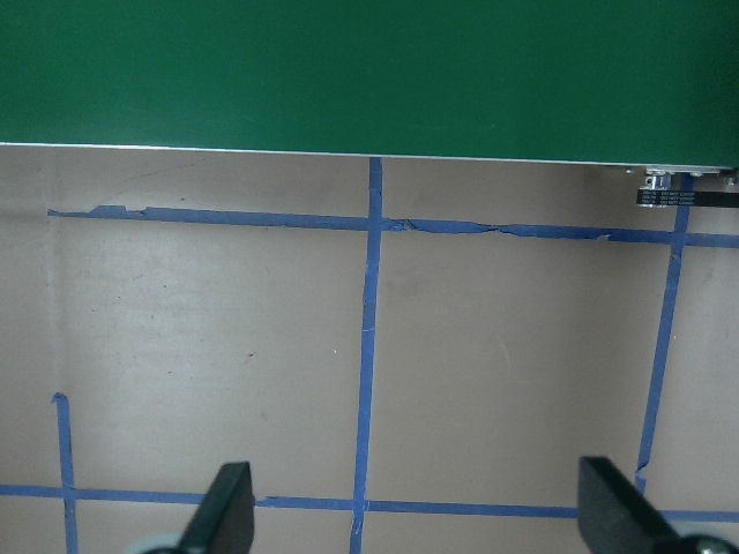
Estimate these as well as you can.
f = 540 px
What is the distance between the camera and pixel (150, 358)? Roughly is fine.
Roughly 0.43 m from the viewpoint.
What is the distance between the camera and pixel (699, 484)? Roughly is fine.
Roughly 0.46 m from the viewpoint.
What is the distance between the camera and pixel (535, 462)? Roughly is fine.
Roughly 0.45 m from the viewpoint.
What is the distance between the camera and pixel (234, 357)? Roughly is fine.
Roughly 0.43 m from the viewpoint.
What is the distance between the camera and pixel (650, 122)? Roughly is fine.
Roughly 0.33 m from the viewpoint.
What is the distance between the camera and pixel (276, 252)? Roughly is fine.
Roughly 0.42 m from the viewpoint.
